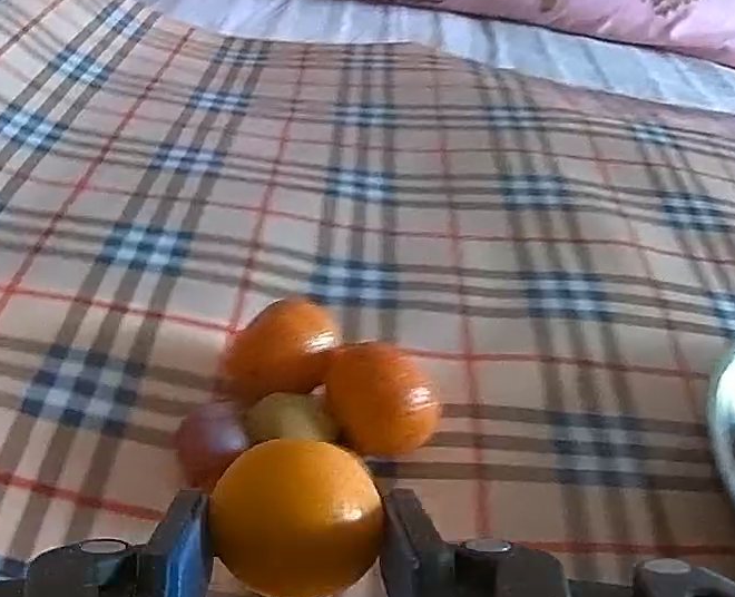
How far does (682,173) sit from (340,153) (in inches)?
8.79

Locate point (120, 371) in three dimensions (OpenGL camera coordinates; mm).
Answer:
(-96, -28, -312)

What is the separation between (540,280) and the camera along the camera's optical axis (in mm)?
402

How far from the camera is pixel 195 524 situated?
0.429ft

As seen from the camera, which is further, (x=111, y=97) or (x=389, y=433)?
(x=111, y=97)

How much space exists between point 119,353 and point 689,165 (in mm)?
393

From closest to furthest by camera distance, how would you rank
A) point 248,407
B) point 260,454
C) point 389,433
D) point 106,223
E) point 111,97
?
point 260,454
point 389,433
point 248,407
point 106,223
point 111,97

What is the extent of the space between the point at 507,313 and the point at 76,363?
191mm

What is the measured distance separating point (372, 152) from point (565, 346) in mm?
207

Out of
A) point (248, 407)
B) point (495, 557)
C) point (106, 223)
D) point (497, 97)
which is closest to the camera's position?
point (495, 557)

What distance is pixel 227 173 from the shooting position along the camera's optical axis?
457 millimetres

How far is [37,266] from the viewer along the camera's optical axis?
1.165ft

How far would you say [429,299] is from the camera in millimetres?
384

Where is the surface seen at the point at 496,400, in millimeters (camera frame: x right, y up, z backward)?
(52, -41, -329)

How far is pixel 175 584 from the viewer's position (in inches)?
4.22

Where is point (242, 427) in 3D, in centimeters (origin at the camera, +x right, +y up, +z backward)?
(-4.2, -4.4, -27.7)

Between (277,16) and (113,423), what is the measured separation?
0.558 meters

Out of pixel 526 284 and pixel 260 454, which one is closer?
pixel 260 454

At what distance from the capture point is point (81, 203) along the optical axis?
0.405 meters

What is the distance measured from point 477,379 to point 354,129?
247mm

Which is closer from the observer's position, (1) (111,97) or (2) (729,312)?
(2) (729,312)

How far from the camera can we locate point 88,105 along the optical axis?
503mm

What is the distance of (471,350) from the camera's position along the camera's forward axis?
355 millimetres
